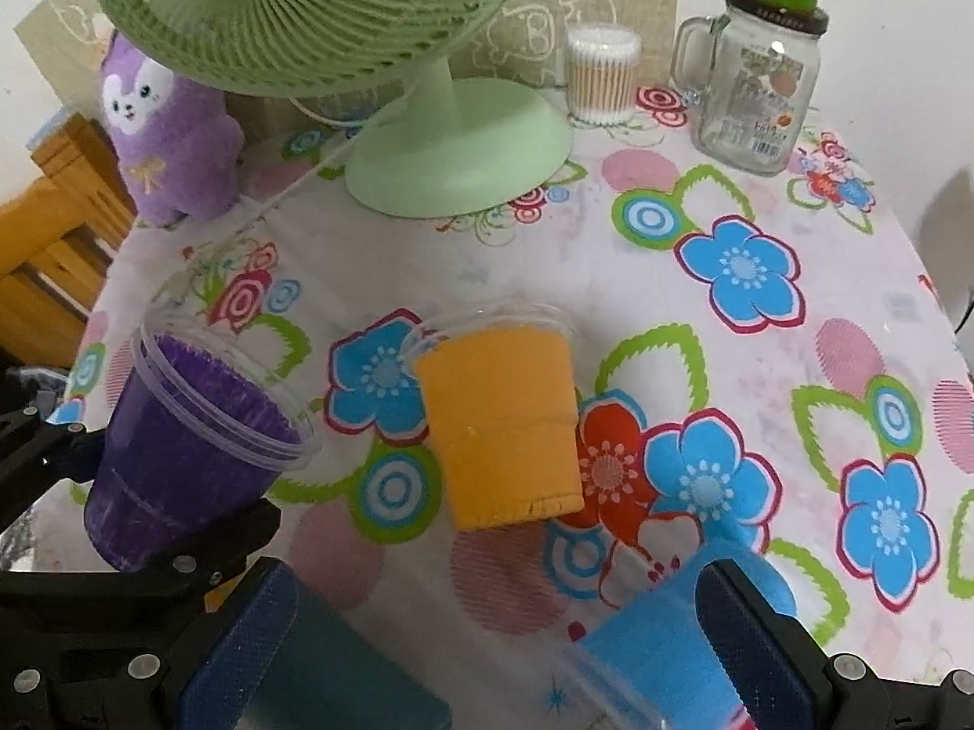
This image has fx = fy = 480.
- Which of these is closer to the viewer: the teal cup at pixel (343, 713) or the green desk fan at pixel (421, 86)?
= teal cup
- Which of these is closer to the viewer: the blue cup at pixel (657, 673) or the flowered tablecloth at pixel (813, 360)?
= blue cup
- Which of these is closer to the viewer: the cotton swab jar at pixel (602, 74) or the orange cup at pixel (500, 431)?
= orange cup
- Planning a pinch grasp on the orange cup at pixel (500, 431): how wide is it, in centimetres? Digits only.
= 5.9
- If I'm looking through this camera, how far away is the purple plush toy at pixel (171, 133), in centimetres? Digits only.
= 26.7
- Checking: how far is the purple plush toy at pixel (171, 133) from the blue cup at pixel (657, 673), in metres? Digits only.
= 0.459
